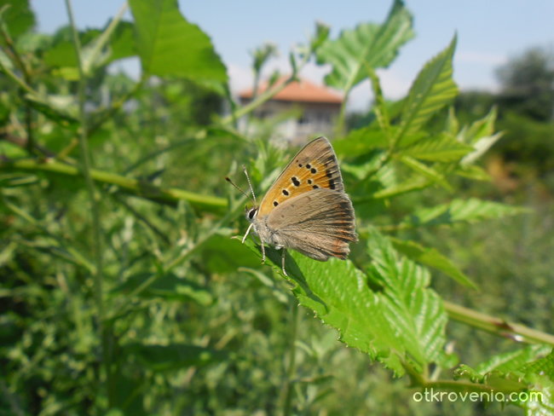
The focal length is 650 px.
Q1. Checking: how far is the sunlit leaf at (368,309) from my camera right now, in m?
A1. about 0.085 metres

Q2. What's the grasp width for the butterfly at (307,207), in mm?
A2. about 16 millimetres

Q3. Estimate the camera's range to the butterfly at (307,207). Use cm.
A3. about 10.1 centimetres

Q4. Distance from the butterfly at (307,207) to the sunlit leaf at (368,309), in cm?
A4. about 2.2 centimetres

